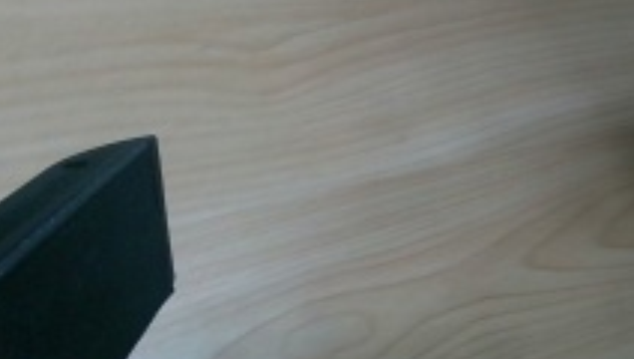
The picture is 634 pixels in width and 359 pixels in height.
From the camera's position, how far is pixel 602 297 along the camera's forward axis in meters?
0.188

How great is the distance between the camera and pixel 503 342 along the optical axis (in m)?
0.177

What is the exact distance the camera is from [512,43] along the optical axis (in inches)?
10.56

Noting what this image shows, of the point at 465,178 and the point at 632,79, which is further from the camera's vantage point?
the point at 632,79

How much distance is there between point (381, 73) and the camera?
0.813 ft

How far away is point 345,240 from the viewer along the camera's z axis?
7.74 inches

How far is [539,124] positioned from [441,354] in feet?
0.345

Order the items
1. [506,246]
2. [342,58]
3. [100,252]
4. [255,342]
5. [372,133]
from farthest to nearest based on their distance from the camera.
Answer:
[342,58]
[372,133]
[506,246]
[255,342]
[100,252]

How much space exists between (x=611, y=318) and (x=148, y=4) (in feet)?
0.670

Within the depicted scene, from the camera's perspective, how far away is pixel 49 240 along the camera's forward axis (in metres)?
0.072

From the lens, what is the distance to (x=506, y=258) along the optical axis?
0.195 m

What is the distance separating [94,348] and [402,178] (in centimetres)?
14.5

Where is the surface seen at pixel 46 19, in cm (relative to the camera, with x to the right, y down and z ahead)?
(-9.7, -5.9, 25.3)

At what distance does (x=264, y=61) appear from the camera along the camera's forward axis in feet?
0.813

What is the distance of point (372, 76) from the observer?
9.71 inches

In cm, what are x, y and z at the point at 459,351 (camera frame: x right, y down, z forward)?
(3.9, 4.7, 17.5)

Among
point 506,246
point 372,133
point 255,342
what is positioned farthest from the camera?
point 372,133

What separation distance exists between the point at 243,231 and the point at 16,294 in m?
0.130

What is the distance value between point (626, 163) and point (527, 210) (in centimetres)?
5.1

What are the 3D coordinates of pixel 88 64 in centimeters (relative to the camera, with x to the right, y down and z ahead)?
(-7.8, -4.0, 23.9)

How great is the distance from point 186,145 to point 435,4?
0.133 m

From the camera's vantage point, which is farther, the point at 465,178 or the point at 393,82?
the point at 393,82

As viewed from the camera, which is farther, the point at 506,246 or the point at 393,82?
the point at 393,82
